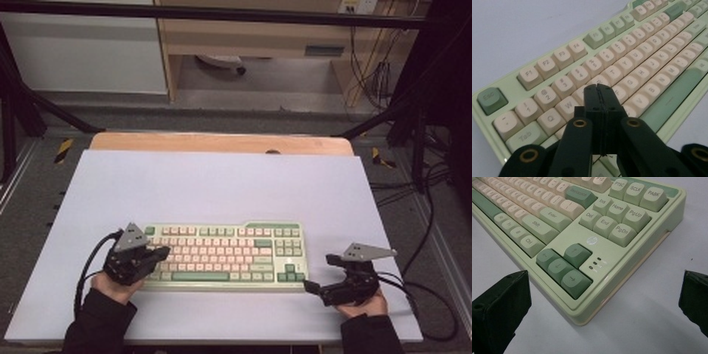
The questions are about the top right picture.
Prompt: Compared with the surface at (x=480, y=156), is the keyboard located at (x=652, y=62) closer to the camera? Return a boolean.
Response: false

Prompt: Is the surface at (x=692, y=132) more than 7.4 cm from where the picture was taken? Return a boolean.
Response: true

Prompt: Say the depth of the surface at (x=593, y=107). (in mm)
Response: 79 mm

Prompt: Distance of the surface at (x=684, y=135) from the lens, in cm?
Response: 16.7 cm

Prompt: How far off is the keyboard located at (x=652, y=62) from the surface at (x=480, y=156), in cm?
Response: 19.2 cm

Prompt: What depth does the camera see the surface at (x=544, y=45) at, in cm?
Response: 21.7 cm

